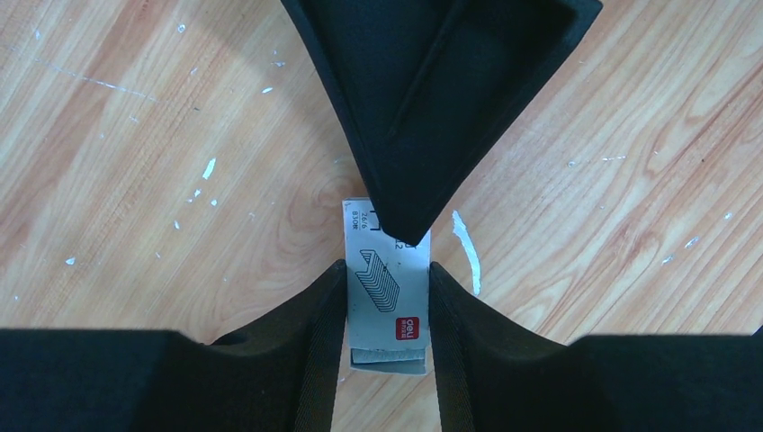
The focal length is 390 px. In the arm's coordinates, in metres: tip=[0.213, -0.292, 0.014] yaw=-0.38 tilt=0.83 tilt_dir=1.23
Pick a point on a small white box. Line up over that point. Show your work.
Small white box: at (388, 265)
Spot straight below the gripper: (386, 268)
Offset right in the image: about 0.001 m
Offset up in the image: about 0.004 m
Image right, in the arm's axes = (cos(yaw), sin(yaw)) = (cos(-0.38), sin(-0.38)) = (0.929, -0.371)
Image up, in the arm's axes = (-sin(yaw), cos(yaw)) = (0.371, 0.929)
Move = offset right * image right + offset up * image up = 0.001 * (0.929, -0.371) + 0.004 * (0.371, 0.929) = (0.002, 0.003) m
Goal = tip + move = (0.213, -0.292) + (0.002, 0.003) = (0.215, -0.289) m
Distance to move = sqrt(0.002^2 + 0.003^2) = 0.004 m
Lined up to begin with (within 0.02 m)? 0.004 < 0.02, so yes
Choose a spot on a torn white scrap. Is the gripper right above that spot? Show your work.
Torn white scrap: at (459, 229)
Spot straight below the gripper: (386, 268)
Offset right in the image: about 0.028 m
Offset up in the image: about 0.016 m
Image right, in the arm's axes = (cos(yaw), sin(yaw)) = (cos(-0.38), sin(-0.38)) = (0.929, -0.371)
Image up, in the arm's axes = (-sin(yaw), cos(yaw)) = (0.371, 0.929)
Move = offset right * image right + offset up * image up = 0.028 * (0.929, -0.371) + 0.016 * (0.371, 0.929) = (0.032, 0.004) m
Goal = tip + move = (0.213, -0.292) + (0.032, 0.004) = (0.245, -0.288) m
Distance to move = sqrt(0.032^2 + 0.004^2) = 0.032 m
Lined up (within 0.02 m)? 0.032 >= 0.02, so no
